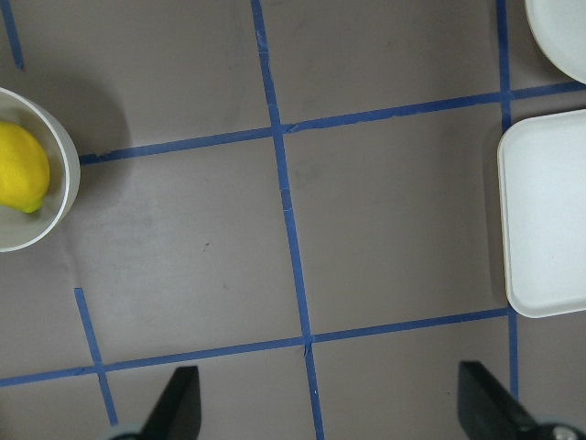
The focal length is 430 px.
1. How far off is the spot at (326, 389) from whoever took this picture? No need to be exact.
20 in
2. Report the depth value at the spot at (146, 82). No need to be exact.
17 in
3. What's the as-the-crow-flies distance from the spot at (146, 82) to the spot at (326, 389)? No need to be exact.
16 in
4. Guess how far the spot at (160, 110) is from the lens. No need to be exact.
17 in
